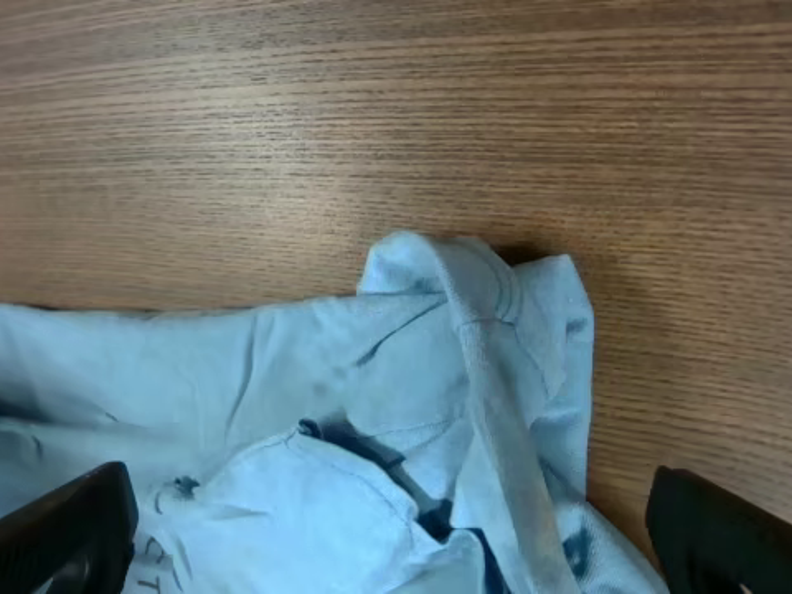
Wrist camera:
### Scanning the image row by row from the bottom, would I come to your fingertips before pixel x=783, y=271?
Yes.

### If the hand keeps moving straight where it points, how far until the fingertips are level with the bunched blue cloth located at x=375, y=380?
It's 9.2 cm.

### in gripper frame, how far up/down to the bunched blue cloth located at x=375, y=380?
Go 3.7 cm down.

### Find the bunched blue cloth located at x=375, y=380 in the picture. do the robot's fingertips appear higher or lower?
The robot's fingertips are lower in the picture.

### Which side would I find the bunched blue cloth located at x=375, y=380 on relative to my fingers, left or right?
Should be left.

